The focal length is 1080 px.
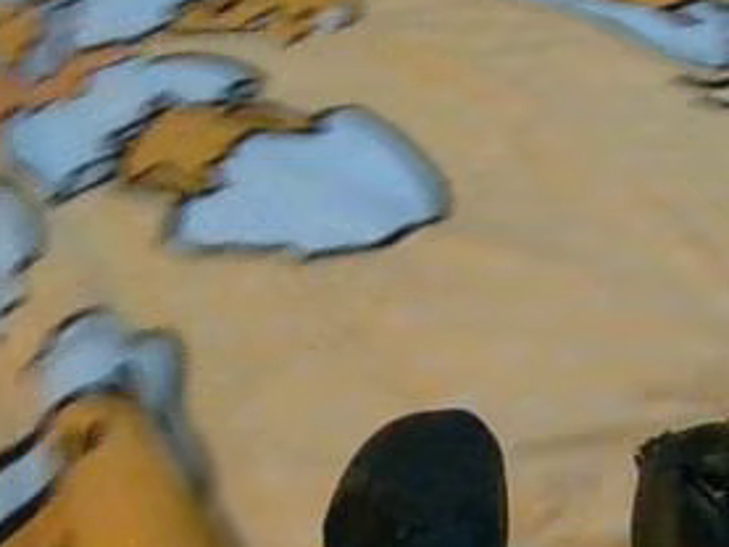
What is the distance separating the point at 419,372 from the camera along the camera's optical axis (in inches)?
14.82

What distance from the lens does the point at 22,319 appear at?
41.8 centimetres

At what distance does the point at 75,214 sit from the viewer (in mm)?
476

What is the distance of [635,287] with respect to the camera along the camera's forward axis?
1.338 ft

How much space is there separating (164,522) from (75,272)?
0.161m

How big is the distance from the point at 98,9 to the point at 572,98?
30.9cm

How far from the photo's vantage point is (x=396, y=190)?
1.548 ft

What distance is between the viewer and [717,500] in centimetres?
7.8

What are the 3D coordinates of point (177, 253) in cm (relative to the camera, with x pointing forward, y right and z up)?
(44.3, -7.4, 0.7)

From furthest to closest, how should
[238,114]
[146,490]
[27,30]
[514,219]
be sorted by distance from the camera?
[27,30] > [238,114] > [514,219] > [146,490]

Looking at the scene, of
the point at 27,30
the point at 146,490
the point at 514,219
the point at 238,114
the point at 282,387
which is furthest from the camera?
the point at 27,30

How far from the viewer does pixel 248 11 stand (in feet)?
2.117

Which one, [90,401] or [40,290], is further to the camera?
[40,290]

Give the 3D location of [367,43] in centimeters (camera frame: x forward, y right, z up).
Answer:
(58.9, 0.3, 12.1)

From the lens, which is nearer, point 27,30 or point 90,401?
point 90,401

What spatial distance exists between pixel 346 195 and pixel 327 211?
0.014 m

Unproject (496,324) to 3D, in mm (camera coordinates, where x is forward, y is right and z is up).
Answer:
(395, 49, -19)

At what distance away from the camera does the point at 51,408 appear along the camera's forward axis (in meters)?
0.356

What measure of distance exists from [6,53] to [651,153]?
0.373m

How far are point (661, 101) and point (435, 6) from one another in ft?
0.522

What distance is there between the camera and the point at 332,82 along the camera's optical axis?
1.822 ft

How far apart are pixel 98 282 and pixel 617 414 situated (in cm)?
20.7
